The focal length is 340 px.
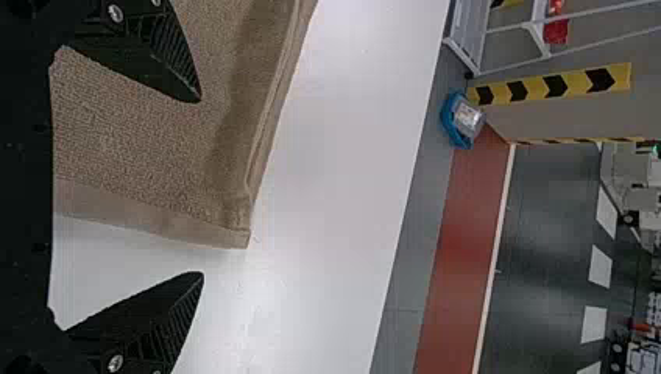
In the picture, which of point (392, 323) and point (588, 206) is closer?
point (392, 323)

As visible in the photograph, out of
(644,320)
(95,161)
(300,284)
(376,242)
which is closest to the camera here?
(95,161)

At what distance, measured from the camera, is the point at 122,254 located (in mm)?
208

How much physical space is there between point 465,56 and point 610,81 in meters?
0.708

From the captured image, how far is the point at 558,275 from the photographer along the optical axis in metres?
3.878

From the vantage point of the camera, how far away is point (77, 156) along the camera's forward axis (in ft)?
0.605

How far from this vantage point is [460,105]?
1.944 meters

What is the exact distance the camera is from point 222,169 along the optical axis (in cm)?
24.1

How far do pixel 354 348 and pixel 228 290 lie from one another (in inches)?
6.31

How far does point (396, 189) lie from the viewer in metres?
0.379

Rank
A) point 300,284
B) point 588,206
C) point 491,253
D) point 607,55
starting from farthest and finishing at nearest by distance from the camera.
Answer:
1. point 588,206
2. point 491,253
3. point 607,55
4. point 300,284

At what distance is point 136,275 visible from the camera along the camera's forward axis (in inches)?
8.42

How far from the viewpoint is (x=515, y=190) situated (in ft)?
9.260

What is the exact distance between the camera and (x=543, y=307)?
3527mm

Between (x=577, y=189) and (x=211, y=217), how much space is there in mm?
5102

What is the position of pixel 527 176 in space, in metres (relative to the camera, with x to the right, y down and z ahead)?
(1.714, -0.077, 3.002)

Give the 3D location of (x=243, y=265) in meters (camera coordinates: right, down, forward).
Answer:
(-0.071, 0.062, 0.262)

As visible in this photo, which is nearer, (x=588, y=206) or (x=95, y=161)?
(x=95, y=161)

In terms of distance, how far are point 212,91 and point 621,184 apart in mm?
6944

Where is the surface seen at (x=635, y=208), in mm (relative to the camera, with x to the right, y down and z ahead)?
(5345, 402, 5982)

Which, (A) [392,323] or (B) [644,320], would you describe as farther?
(B) [644,320]

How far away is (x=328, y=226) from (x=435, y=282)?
1.879 meters

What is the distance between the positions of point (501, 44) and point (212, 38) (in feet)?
7.306
